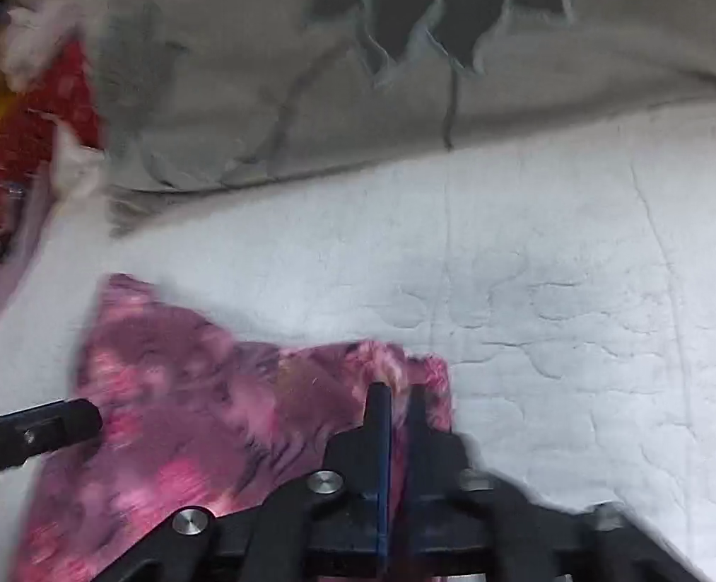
Is the distance from the camera to the point at [263, 175] greater than the distance to the bed located at [697, 329]?
1. No
2. Yes
2
Tell me how far into the scene the point at [418, 416] sits, measured from the camera.
1. 201 mm
2. 108 mm
3. 58 mm
2
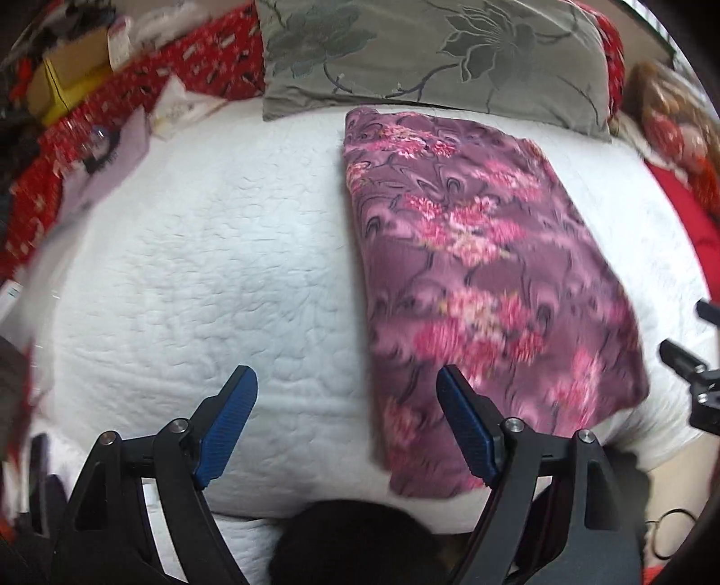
Tell me how far into the scene the point at [380, 374] sits, measured from the camera.
1. 248 mm
2. 134 mm
2
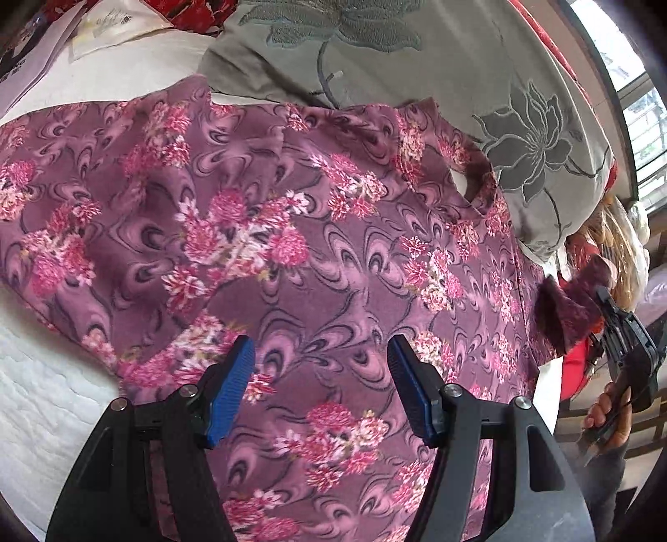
Tell me how far into the scene the point at [435, 172] sits, measured from the camera.
1. 45 mm
2. 94 mm
3. 416 mm
4. 198 mm
4
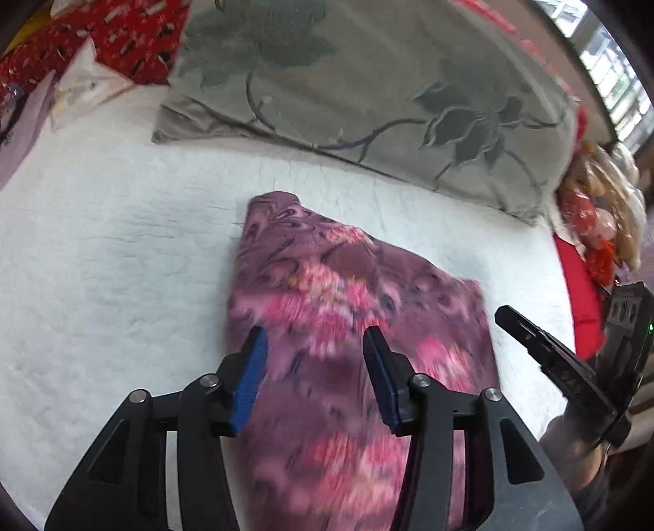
Tell me how far into the scene the white quilted bed located at [102, 266] sits, measured from the camera.
1. 71 mm
2. 260 mm
3. 136 mm
4. 499 mm
3
